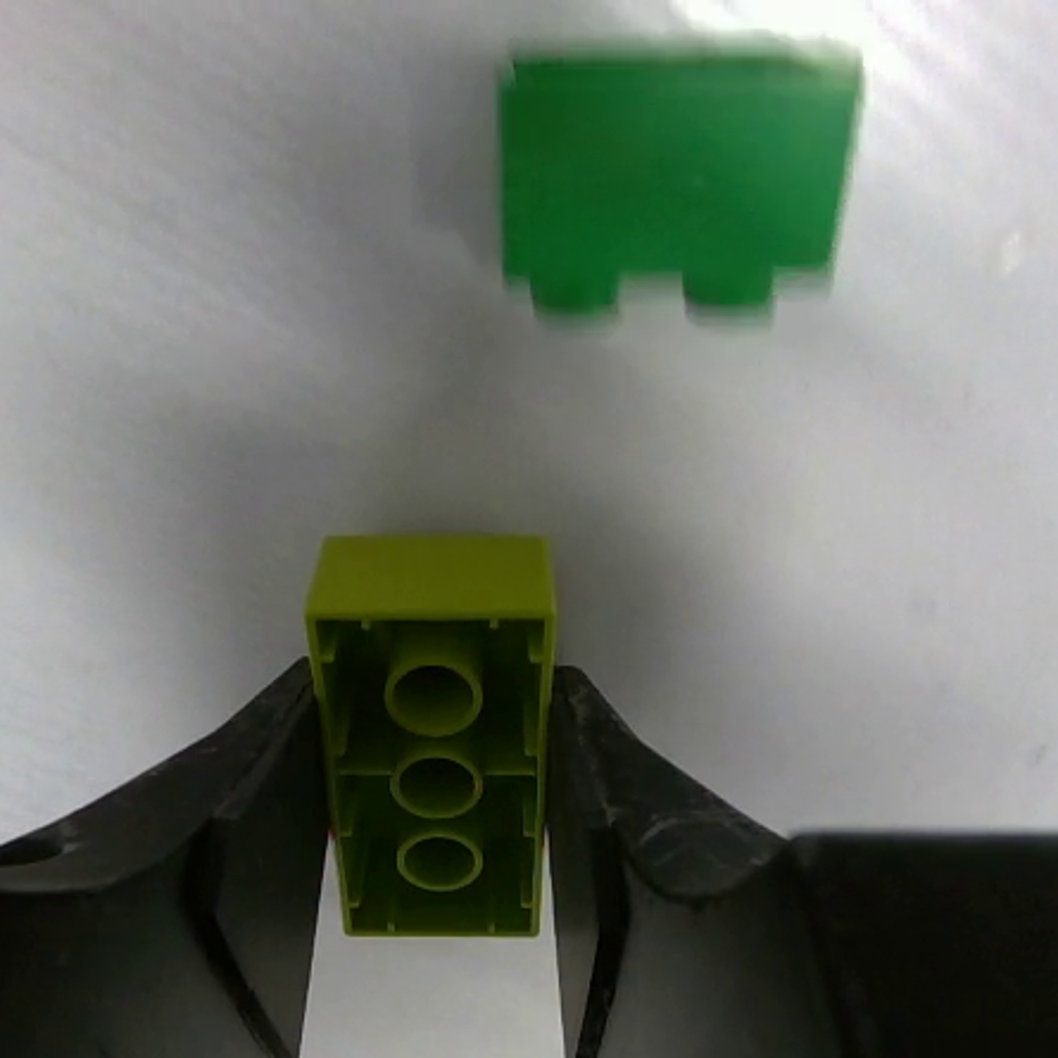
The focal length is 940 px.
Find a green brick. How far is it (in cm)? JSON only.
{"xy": [681, 179], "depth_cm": 8.4}
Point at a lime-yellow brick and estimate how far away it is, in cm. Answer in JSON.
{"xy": [433, 788], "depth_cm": 13.6}
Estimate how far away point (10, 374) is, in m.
0.128
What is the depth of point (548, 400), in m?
0.128
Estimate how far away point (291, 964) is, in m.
0.110
